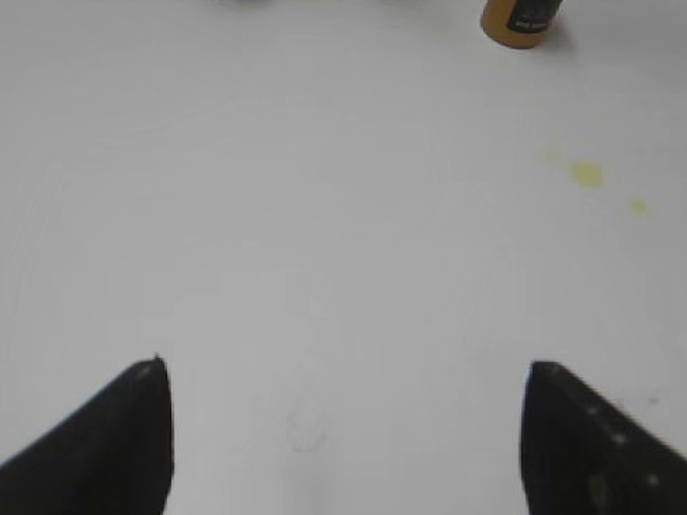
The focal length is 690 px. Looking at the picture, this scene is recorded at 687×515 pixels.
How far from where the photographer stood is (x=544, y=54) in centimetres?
49.6

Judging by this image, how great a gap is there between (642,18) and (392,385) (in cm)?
37.3

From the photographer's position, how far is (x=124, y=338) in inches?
13.36

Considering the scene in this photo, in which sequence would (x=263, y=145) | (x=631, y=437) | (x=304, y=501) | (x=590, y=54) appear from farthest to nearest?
(x=590, y=54)
(x=263, y=145)
(x=304, y=501)
(x=631, y=437)

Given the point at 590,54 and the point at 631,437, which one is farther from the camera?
the point at 590,54

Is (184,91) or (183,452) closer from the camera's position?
(183,452)

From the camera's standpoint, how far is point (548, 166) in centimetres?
43.3

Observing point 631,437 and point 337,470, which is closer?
point 631,437

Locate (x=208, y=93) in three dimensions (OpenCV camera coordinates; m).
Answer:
(-0.087, -0.106, 0.441)

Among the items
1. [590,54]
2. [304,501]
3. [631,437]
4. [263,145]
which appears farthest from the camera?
[590,54]

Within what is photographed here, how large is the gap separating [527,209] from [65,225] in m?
0.26

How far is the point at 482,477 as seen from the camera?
32.0 centimetres

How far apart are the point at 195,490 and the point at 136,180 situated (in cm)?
18.0

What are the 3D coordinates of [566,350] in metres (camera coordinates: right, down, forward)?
(0.115, 0.048, 0.361)

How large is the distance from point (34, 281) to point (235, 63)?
19.7 cm

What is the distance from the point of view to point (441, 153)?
43.1 centimetres

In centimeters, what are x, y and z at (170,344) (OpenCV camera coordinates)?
(-8.5, 4.3, 34.0)

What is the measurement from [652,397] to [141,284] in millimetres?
265

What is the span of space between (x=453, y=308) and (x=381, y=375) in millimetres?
57

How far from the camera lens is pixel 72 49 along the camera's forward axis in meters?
0.45

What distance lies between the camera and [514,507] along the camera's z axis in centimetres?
31.4

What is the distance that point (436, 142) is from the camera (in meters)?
0.44

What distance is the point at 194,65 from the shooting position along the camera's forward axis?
0.45m
